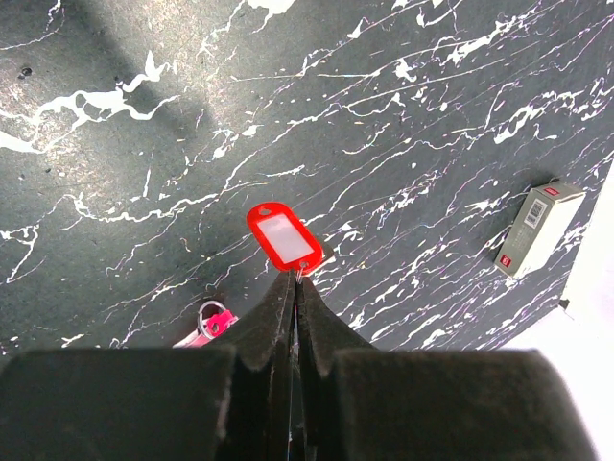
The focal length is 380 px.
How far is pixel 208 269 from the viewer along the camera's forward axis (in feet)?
0.887

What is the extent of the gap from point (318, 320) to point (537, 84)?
332 mm

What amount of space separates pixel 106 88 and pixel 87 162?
3.9 centimetres

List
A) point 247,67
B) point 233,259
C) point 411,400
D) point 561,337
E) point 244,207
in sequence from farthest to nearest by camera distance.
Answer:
point 561,337, point 233,259, point 244,207, point 247,67, point 411,400

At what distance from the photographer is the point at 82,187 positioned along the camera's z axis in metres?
0.197

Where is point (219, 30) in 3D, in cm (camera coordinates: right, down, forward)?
(-4.0, -9.9, 18.3)

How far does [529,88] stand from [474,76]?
2.90 inches

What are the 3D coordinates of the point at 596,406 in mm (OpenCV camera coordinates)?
(531, 312, 668)

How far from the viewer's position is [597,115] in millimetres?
388

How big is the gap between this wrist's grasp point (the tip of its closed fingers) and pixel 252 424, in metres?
0.099

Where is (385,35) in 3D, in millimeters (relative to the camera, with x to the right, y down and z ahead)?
(51, -119, 225)

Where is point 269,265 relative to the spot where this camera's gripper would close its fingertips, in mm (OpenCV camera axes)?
(-23, 7, 147)

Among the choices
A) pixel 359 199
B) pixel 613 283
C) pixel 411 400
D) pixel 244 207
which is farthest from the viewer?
pixel 613 283

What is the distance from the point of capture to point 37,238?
20.2cm

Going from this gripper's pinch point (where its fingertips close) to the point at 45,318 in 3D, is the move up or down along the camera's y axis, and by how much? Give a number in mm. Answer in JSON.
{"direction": "down", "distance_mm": 35}

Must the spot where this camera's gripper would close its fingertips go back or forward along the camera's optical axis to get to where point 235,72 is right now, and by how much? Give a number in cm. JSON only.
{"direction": "forward", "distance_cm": 4.9}

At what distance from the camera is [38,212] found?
0.195 metres

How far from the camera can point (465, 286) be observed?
1.596 feet

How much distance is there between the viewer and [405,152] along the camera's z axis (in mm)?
291

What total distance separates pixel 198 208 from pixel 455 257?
0.312m

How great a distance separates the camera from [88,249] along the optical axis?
0.219 metres

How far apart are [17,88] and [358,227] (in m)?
0.240

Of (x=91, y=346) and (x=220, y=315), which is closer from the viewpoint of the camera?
(x=91, y=346)

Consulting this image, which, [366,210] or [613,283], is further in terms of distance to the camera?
[613,283]

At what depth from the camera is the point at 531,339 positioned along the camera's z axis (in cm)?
76.9

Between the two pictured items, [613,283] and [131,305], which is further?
[613,283]

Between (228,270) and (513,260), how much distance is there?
1.172 ft
